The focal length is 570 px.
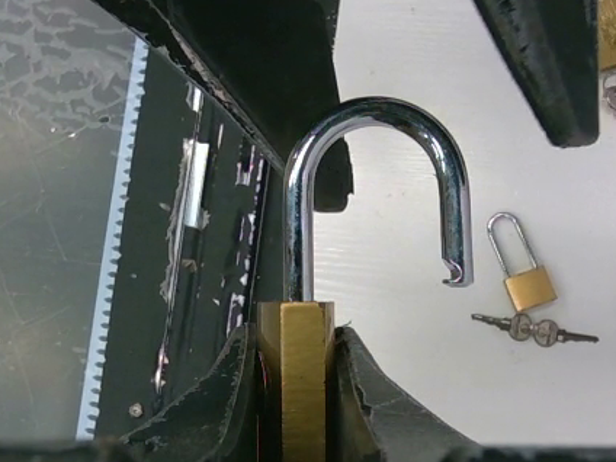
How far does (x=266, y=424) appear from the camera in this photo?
9.2 centimetres

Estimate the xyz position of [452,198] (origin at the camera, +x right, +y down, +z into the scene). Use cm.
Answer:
(3.0, -0.7, 11.8)

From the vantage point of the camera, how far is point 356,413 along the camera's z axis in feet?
0.288

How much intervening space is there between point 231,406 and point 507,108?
0.399 meters

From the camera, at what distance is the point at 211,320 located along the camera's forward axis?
451 millimetres

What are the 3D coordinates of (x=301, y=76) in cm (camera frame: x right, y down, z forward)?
(-0.2, -4.0, 15.2)

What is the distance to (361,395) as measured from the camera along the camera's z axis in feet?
0.311

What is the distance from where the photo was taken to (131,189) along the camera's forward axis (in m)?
0.477

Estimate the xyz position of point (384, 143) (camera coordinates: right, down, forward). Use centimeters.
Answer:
(5.9, -6.8, 44.8)

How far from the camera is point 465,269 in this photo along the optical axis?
0.117 m

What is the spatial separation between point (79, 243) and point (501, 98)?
0.360 m

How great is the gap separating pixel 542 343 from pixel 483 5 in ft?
1.181

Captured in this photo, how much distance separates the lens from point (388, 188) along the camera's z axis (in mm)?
443

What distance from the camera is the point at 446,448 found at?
72 mm

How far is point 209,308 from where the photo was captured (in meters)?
0.452

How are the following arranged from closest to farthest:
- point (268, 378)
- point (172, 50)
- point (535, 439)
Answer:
point (268, 378) < point (172, 50) < point (535, 439)

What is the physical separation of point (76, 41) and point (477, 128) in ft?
1.147

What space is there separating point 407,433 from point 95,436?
1.454 ft

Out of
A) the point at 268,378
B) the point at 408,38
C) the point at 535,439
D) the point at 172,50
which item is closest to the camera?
the point at 268,378

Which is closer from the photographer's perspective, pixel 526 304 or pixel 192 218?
pixel 526 304

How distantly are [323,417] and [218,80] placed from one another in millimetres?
79

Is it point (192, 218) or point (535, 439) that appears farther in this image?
point (192, 218)

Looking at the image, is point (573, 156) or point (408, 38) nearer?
point (573, 156)
